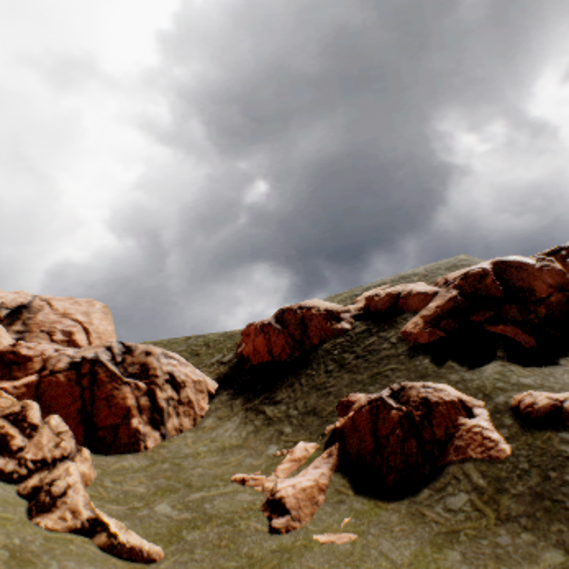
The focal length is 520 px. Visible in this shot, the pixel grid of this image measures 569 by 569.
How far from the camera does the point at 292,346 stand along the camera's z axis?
1337 inches

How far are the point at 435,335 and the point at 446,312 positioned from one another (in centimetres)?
152

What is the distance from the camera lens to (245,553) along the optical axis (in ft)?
56.8

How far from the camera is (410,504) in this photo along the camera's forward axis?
18.9m

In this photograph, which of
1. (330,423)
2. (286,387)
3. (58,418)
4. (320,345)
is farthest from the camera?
(320,345)

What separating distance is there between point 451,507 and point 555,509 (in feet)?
10.8

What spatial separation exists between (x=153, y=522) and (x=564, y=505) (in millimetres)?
14333

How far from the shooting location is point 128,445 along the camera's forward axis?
86.6 ft

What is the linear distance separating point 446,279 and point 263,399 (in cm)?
1318

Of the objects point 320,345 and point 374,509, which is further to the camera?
point 320,345

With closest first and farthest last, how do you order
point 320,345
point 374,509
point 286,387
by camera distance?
1. point 374,509
2. point 286,387
3. point 320,345

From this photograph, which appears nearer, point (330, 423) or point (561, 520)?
point (561, 520)

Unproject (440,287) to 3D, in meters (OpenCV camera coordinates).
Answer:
(9.56, 0.31, 31.81)

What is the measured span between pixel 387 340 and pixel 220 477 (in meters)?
12.5

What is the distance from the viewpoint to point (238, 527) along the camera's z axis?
19.0 m

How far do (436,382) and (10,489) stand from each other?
1824cm

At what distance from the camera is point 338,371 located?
29825 millimetres

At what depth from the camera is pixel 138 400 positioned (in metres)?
28.1

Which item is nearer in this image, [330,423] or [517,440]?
[517,440]

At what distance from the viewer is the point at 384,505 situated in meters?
19.1

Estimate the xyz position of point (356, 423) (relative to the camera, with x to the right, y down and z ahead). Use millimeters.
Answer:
(3249, 6299, 23234)

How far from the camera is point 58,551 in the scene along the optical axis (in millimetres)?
16010

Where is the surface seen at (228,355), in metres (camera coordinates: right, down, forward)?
(-4.15, 5.45, 39.64)
